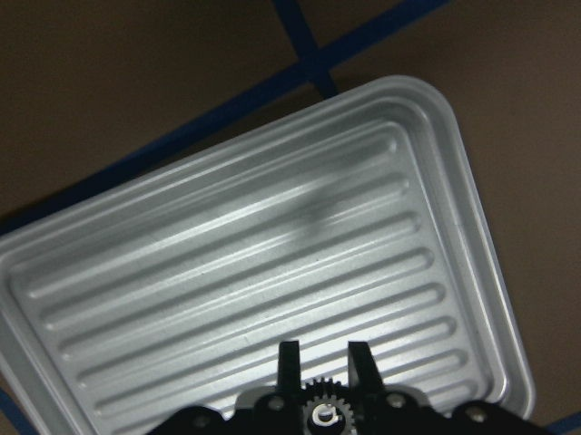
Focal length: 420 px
Q: Estimate the camera's range to pixel (x=122, y=140). (in centimetres) Leave out the unit.
A: 20.6
Q: Measure the straight-line distance from pixel (x=502, y=131) to pixel (x=206, y=340). (in centimetres) Leave out the unit.
A: 18.4
Q: how about pixel (x=184, y=305), is it farther than 40 centimetres from the camera
A: No
Q: What is the depth value of pixel (x=206, y=340)? (in centimetres) Leave out the unit.
A: 22.9
Q: Is pixel (x=502, y=131) nearer than 10 centimetres to the camera or not?
A: No
Q: What's the distance to pixel (x=251, y=335) from the camera position? (in centimetres) Leave out the unit.
A: 22.8
